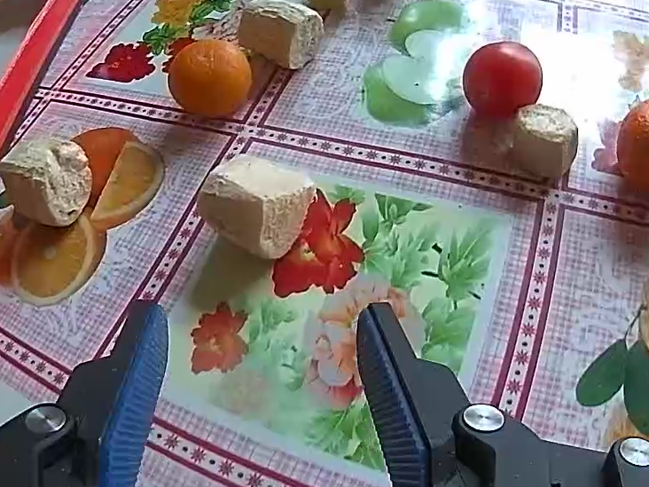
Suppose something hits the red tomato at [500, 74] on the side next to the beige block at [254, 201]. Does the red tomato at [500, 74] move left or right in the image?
right

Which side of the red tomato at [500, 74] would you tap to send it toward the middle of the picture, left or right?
right

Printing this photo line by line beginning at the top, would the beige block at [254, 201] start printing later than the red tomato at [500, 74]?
yes

